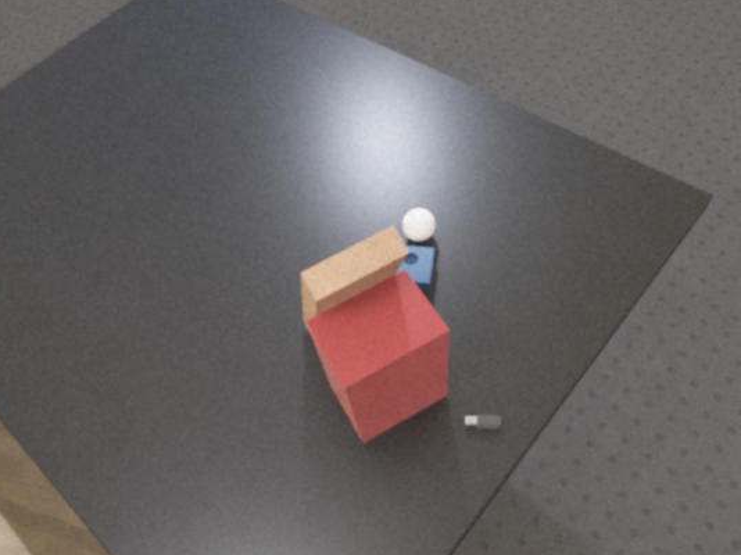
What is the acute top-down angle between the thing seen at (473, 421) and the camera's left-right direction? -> 4 deg.
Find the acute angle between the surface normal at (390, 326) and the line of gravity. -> 0 deg.
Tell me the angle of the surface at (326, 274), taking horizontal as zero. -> 23 deg.
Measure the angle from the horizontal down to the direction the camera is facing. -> 57 deg.
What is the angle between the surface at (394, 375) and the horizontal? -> 90 deg.
